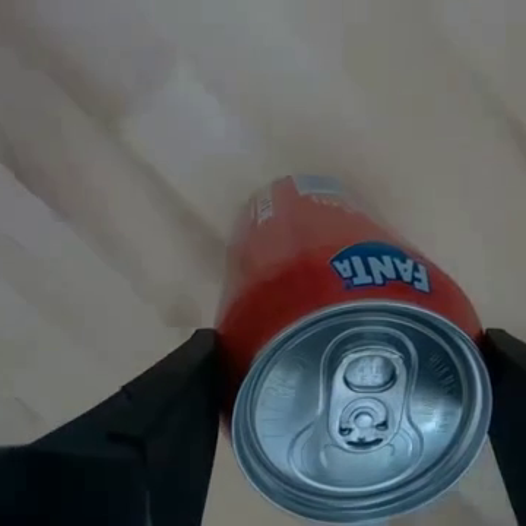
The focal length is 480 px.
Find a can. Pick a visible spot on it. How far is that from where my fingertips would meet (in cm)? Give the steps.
Where the fingertips would meet: pixel (342, 347), depth ≈ 10.9 cm
Can: pixel (358, 401), depth ≈ 9.0 cm
Forward = object depth - fingertip depth = 9.0 - 10.9 = -1.9 cm
Right of the fingertips ≈ 0.1 cm
Down from the fingertips ≈ 0.7 cm
Total distance = √(forward² + right² + down²) = √((-1.9)² + 0.1² + 0.7²) = 2.0 cm
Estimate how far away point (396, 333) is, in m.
0.086
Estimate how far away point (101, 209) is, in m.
0.224
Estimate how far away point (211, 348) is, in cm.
9.4
